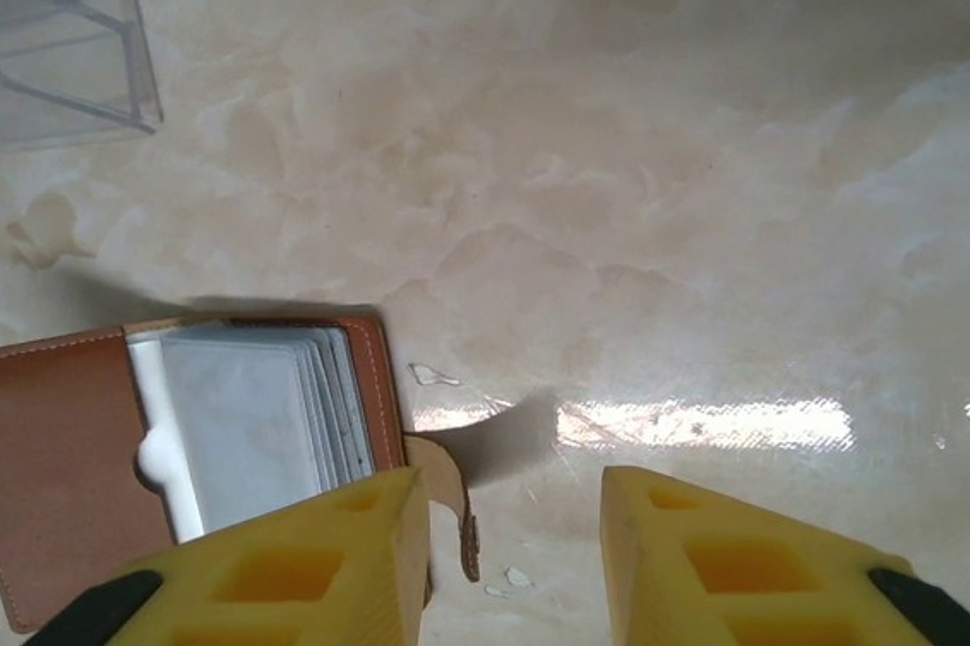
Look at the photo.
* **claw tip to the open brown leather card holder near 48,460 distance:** 21.4 centimeters.
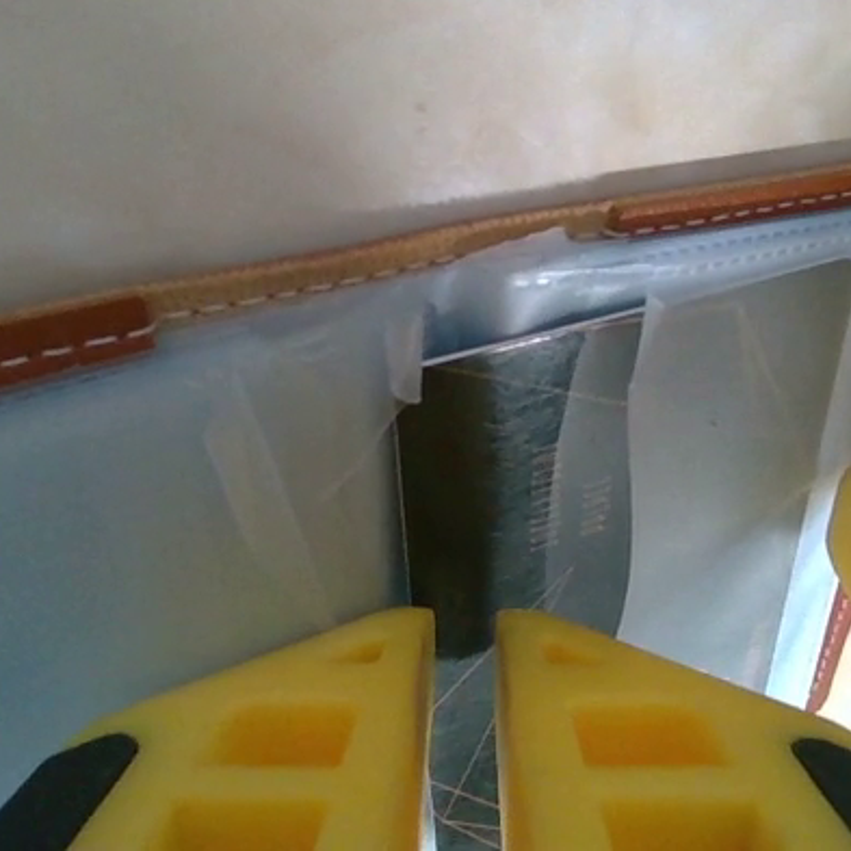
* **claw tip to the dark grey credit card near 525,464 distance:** 2.3 centimeters.
